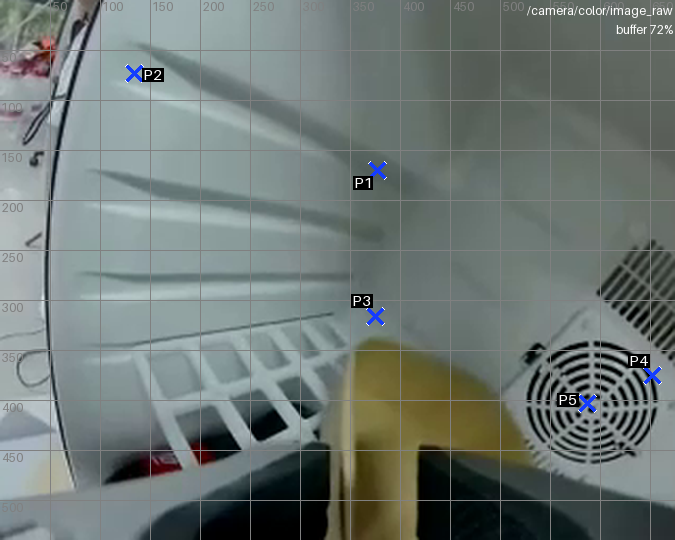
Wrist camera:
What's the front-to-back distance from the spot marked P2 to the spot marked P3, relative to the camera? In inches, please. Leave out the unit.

6.8

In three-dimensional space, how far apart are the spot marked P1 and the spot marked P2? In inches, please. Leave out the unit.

5.0

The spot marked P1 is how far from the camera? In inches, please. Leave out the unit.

6.9

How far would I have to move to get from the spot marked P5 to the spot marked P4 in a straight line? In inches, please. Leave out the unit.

1.7

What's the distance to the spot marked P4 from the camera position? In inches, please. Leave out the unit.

5.1

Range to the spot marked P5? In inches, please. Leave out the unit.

5.9

